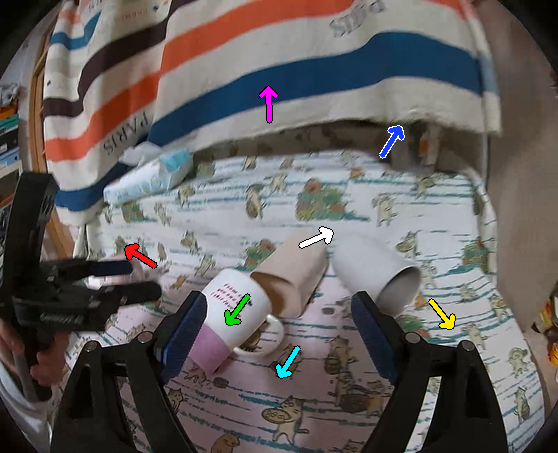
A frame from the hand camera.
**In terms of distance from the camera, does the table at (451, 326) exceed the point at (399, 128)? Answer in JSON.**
{"result": false}

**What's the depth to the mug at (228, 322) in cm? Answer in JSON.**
{"result_cm": 19.6}

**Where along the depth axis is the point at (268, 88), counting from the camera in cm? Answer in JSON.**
{"result_cm": 27.7}

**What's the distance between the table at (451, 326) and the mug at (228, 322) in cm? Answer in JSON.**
{"result_cm": 27.1}

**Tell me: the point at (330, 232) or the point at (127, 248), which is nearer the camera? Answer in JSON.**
{"result": "point at (330, 232)"}

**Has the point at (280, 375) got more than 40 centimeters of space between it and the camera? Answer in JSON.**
{"result": false}

